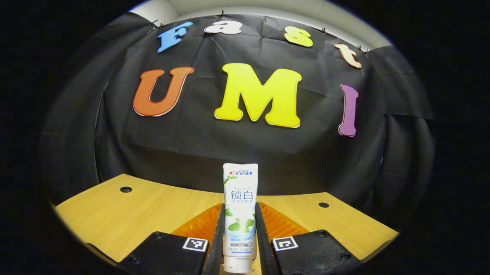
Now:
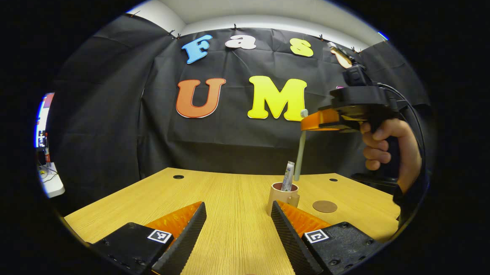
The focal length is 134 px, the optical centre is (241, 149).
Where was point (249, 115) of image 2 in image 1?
[217, 114]
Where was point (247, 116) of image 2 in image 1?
[214, 116]
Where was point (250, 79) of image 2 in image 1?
[224, 67]
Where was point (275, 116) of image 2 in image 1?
[253, 118]
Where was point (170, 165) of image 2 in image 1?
[127, 172]
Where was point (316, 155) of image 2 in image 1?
[305, 174]
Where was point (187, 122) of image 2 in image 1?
[142, 121]
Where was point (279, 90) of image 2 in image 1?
[263, 83]
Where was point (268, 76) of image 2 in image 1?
[249, 64]
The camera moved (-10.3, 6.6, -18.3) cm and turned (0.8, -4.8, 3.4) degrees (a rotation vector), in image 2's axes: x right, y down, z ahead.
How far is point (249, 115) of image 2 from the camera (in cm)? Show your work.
Same point in image 1: (217, 114)
Lens distortion: too large to triangulate
Estimated depth: about 67.0 cm
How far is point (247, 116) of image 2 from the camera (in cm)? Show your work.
Same point in image 1: (214, 116)
Lens distortion: too large to triangulate
Estimated depth: about 67.1 cm
